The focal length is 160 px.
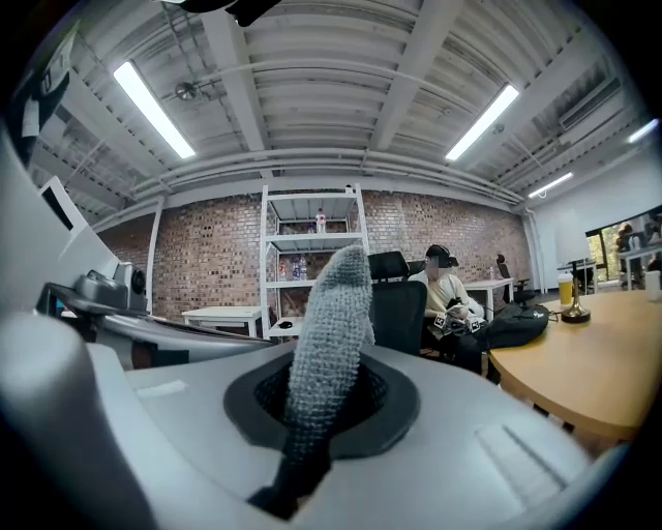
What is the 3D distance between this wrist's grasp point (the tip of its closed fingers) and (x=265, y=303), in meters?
1.346

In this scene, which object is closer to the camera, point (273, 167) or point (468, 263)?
point (273, 167)

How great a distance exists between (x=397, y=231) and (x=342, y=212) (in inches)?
37.36

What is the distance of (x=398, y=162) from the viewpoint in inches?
81.96

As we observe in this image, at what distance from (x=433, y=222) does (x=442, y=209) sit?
0.397 metres

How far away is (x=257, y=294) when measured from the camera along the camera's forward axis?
6.271ft

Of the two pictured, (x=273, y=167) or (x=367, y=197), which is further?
(x=367, y=197)

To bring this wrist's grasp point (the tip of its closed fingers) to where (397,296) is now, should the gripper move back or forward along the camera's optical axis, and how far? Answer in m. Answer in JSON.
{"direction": "forward", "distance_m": 0.757}

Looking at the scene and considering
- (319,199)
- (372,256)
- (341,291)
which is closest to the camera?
(341,291)

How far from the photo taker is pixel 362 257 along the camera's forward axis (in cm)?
9.1

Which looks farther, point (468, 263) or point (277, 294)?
point (468, 263)

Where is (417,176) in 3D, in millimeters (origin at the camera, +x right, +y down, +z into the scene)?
(1489, -1409, 2199)

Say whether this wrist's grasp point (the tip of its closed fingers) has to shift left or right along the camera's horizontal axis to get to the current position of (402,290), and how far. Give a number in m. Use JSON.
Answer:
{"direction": "right", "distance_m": 0.453}

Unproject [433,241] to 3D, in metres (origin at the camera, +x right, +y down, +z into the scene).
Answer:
(1.779, -0.331, 2.313)

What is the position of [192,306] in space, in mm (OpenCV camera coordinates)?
(-1930, 653, 1788)

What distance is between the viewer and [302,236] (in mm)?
1416

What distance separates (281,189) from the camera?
7.109 ft

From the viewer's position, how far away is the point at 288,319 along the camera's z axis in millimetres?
1732

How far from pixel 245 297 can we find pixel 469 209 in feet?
14.444

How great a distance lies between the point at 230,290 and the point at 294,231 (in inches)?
46.55

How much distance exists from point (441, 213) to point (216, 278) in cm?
381.0

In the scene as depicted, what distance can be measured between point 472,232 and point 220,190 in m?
4.617

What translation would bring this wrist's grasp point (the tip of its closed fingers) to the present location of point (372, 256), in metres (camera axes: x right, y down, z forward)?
(0.330, -0.091, 0.981)

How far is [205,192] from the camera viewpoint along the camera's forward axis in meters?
2.028

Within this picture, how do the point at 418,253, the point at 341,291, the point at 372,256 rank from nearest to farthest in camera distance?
1. the point at 341,291
2. the point at 372,256
3. the point at 418,253

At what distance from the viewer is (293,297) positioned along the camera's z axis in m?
1.939

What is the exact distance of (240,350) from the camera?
98mm
